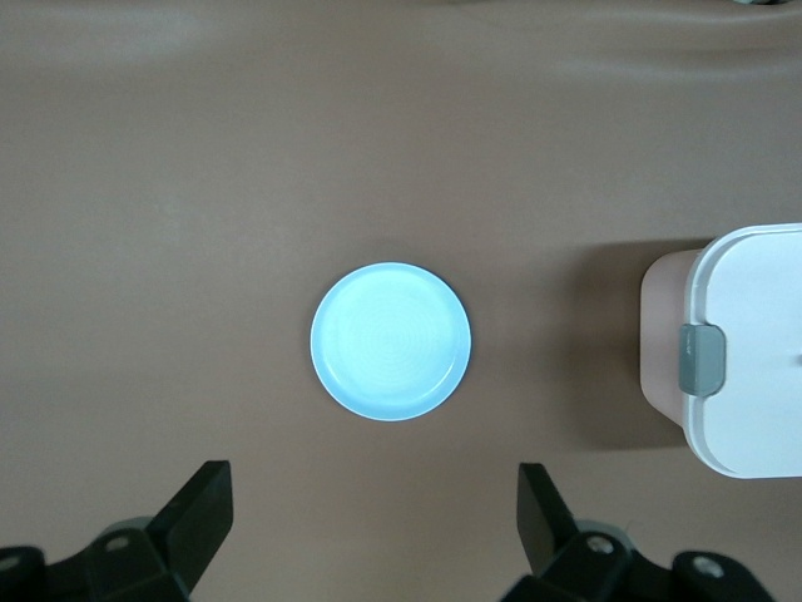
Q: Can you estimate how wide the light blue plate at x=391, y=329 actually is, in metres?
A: 0.19 metres
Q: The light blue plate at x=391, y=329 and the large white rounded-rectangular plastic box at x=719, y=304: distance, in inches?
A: 13 inches
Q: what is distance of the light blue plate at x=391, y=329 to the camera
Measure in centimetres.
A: 57 centimetres
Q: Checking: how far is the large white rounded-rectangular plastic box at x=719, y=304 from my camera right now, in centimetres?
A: 43 centimetres
